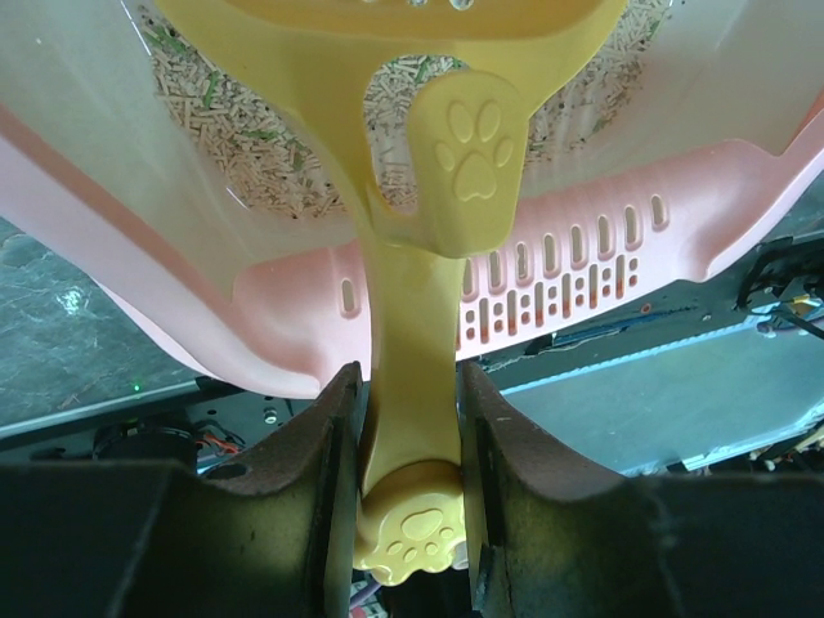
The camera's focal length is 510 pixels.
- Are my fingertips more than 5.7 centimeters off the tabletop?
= Yes.
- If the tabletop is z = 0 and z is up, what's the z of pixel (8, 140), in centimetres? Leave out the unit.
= 13.2
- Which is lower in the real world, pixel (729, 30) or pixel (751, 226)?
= pixel (729, 30)
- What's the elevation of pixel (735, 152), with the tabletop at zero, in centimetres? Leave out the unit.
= 8.1
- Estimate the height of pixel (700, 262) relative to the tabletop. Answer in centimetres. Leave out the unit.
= 9.9
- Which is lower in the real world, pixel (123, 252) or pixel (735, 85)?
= pixel (735, 85)
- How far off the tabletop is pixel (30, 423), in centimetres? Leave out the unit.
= 0.0
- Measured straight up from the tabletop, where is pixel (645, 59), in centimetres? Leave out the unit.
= 0.0
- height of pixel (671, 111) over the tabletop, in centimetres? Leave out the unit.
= 1.6
